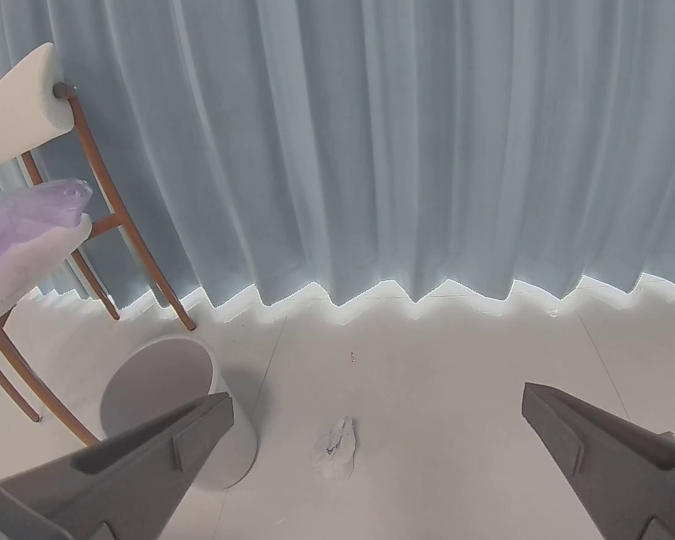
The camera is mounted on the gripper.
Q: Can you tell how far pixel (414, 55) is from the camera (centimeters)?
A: ~48.6 cm.
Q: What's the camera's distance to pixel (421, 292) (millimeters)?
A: ~915 mm.
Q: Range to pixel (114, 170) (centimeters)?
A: ~78.6 cm.
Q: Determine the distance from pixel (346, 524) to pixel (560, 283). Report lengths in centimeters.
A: ~85.6 cm.
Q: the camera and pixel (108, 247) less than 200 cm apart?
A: Yes.
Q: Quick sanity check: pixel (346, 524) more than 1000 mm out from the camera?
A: No.
